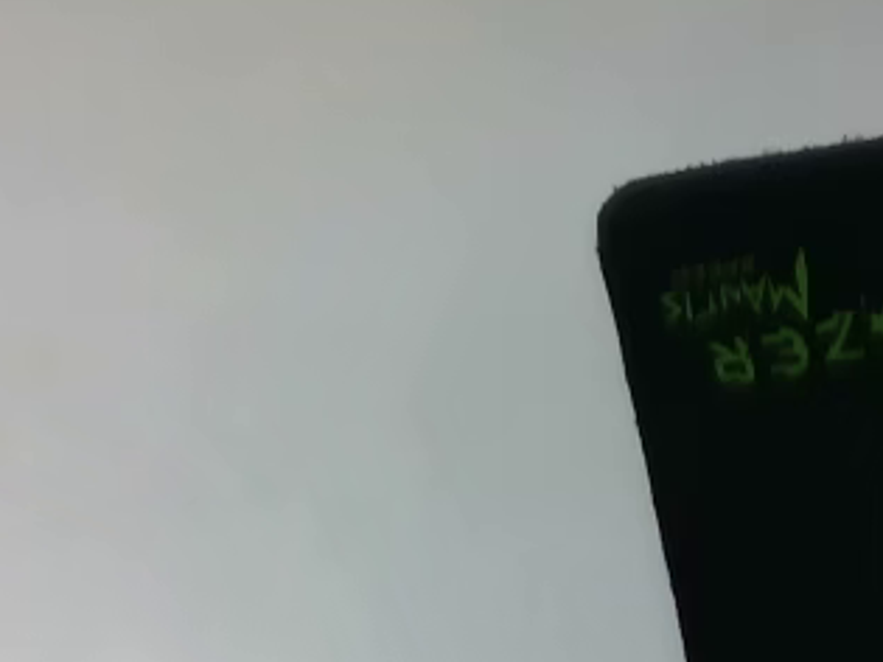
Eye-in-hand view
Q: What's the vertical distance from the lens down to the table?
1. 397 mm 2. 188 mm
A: 1. 397 mm
